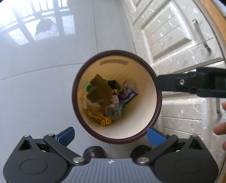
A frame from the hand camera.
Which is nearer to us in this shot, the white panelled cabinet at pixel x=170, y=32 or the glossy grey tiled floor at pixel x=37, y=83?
The white panelled cabinet
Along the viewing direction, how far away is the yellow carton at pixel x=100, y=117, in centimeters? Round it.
~42 cm
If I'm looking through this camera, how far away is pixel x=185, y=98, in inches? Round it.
~12 in
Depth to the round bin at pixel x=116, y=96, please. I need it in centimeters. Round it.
~43 cm
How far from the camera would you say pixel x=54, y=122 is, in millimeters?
~437 mm
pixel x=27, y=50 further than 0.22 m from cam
Yes
